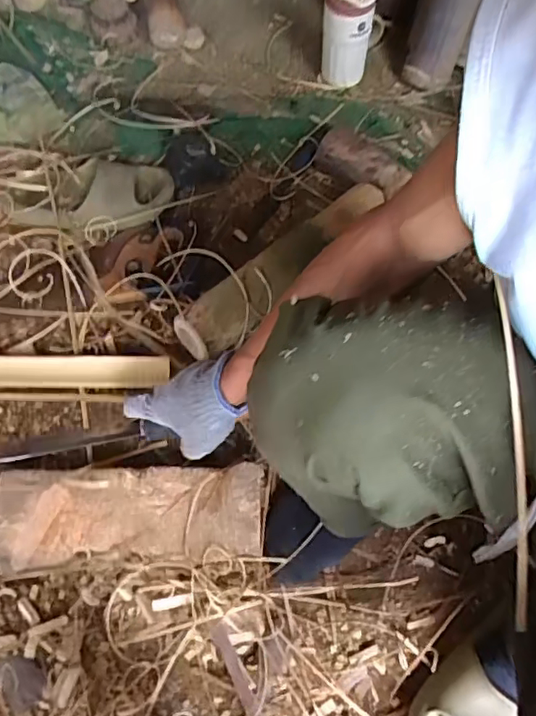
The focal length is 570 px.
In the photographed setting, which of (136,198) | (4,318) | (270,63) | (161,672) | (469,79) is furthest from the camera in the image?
(270,63)

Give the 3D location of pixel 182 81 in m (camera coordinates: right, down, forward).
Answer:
(-0.147, -0.473, 0.976)

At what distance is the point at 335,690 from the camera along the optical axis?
618mm

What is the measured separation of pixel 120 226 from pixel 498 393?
621 mm

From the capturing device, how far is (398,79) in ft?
3.317

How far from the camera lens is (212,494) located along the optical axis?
2.187 feet

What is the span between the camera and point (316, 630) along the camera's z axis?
64.6cm

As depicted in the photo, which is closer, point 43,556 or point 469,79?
point 469,79

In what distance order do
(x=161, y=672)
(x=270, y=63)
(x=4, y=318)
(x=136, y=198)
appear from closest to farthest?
(x=161, y=672)
(x=4, y=318)
(x=136, y=198)
(x=270, y=63)

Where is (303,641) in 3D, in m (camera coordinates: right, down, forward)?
(0.039, 0.312, 0.635)

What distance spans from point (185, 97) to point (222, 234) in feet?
0.924

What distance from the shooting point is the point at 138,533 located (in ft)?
2.106

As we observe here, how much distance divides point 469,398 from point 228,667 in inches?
17.83

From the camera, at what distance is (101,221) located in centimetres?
81.6

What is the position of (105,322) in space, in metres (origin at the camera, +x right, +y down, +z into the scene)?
(-0.217, -0.047, 0.767)

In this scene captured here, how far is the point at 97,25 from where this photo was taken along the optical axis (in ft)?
3.272

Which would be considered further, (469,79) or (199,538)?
(199,538)

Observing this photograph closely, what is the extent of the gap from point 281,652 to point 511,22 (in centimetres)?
60.8

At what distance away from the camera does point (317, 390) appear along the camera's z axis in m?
0.301

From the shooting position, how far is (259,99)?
0.947 m

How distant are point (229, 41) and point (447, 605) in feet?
3.207

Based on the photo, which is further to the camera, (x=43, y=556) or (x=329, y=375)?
(x=43, y=556)

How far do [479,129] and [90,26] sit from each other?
3.114 feet
